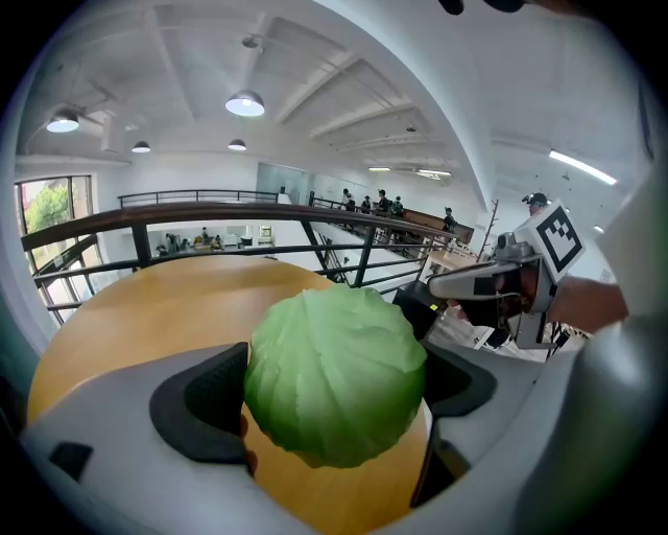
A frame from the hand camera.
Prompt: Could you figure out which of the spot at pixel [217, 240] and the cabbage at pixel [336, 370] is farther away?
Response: The spot at pixel [217, 240].

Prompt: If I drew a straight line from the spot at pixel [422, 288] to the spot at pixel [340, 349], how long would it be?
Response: 59 inches or so.

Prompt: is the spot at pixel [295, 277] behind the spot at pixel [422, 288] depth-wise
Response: no

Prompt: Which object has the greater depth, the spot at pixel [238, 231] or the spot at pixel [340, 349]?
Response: The spot at pixel [238, 231], it's more distant.

